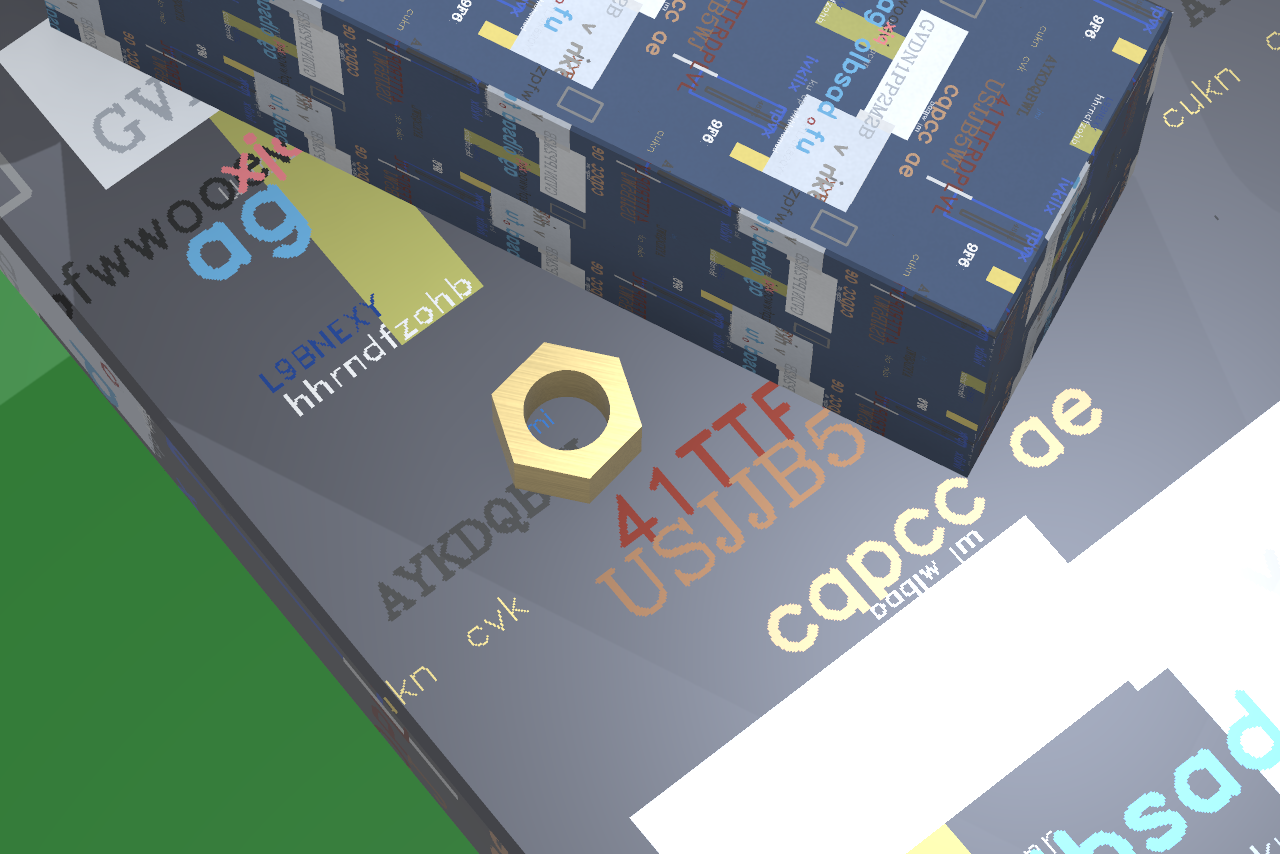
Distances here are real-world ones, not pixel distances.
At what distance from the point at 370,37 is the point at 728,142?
7.0 centimetres

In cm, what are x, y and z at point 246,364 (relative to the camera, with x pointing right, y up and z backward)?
(-7.7, 1.2, -95.2)

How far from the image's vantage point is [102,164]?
0.967 meters

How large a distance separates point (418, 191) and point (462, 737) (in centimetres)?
11.0

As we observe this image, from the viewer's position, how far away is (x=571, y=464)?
3.050 ft

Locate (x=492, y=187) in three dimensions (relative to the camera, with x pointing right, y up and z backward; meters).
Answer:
(-0.028, 0.046, -0.935)

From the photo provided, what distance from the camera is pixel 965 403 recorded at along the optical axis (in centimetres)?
91.2

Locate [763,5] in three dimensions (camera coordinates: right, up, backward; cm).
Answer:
(2.3, 7.8, -90.2)

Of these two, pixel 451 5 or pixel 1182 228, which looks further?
pixel 1182 228

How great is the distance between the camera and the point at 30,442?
1736 millimetres

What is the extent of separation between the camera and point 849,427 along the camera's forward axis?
0.948 m

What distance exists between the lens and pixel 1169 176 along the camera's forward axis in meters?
0.969

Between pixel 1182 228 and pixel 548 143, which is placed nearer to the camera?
pixel 548 143

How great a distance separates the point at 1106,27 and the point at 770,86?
0.208 ft

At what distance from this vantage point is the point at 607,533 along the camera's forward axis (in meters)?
0.939

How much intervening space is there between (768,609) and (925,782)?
0.149 feet

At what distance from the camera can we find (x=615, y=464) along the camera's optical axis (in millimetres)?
937

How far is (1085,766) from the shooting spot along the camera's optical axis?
92.3 centimetres

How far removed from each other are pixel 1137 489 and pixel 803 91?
0.110 meters

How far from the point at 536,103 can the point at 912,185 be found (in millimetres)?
71
